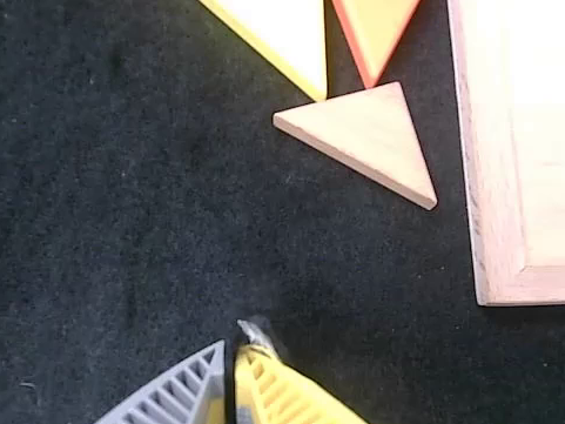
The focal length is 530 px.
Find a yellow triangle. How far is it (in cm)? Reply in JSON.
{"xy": [282, 22], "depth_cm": 14.3}
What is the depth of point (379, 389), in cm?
13.6
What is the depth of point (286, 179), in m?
0.14
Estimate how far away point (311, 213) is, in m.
0.14
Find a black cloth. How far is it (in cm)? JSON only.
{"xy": [103, 199], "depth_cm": 14.4}
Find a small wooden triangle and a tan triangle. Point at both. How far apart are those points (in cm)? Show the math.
Small wooden triangle: pixel (372, 17), depth: about 14.2 cm
Tan triangle: pixel (362, 128), depth: about 14.2 cm
Difference in the image plane: about 3.0 cm
Depth difference = 14.2 - 14.2 = 0.0 cm
Straight-line distance = sqrt(difference in the image plane^2 + depth difference^2) = sqrt(3.0^2 + 0.0^2) = 3.0 cm
